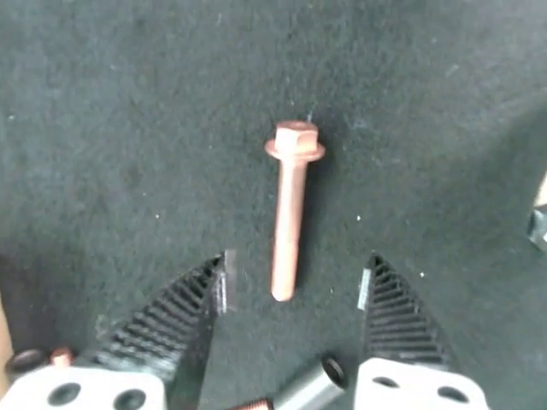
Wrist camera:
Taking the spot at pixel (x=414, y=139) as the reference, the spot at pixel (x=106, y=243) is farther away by 0.9 inches.
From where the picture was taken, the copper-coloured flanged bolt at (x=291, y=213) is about 6.0 inches away.
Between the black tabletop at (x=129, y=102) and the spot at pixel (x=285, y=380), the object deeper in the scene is the spot at pixel (x=285, y=380).
